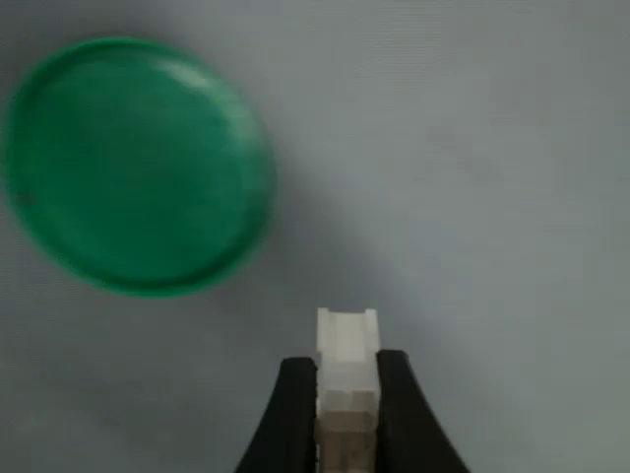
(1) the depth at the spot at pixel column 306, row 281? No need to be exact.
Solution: 22 centimeters
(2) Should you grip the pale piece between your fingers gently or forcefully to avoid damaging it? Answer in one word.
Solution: Gently
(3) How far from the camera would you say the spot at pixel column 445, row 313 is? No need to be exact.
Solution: 23 centimeters
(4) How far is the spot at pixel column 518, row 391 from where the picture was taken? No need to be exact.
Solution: 25 centimeters
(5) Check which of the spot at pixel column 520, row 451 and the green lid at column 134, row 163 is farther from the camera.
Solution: the spot at pixel column 520, row 451
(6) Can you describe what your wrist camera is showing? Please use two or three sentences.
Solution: A round green object that looks like a lid or shallow dish lies on a plain grey surface toward the upper left. At the bottom, a pale, blocky piece sits between two dark gripper fingers. The rest of the surface looks empty.
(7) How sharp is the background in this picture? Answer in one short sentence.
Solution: The background is blurry and out of focus.
